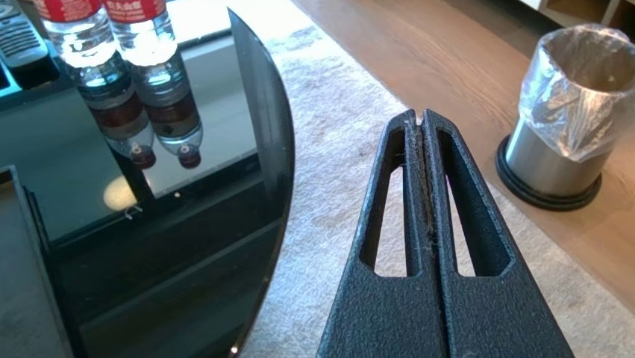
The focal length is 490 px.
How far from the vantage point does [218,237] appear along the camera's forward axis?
42.6 cm

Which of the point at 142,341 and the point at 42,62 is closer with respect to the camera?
the point at 142,341

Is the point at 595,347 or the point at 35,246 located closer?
the point at 35,246

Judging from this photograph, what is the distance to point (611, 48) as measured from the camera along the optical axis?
33.37 inches

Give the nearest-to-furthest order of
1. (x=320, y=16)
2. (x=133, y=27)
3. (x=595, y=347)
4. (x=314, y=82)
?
(x=133, y=27)
(x=595, y=347)
(x=314, y=82)
(x=320, y=16)

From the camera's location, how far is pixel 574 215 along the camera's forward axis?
95.6cm

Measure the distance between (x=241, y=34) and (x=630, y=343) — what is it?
2.615 feet

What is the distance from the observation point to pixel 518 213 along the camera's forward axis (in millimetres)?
965

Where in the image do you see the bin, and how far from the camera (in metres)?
(586,108), 0.743 metres

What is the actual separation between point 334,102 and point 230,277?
0.845m

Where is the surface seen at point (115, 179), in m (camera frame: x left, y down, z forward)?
(0.181, 0.000, 0.468)

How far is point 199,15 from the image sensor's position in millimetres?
647

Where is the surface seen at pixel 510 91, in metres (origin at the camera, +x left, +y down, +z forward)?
(-0.502, -0.227, 1.223)

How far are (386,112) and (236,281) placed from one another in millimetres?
838

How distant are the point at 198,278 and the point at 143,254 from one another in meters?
0.052

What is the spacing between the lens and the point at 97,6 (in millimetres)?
528

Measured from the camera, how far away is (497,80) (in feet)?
4.104

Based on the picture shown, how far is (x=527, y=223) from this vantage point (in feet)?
3.106
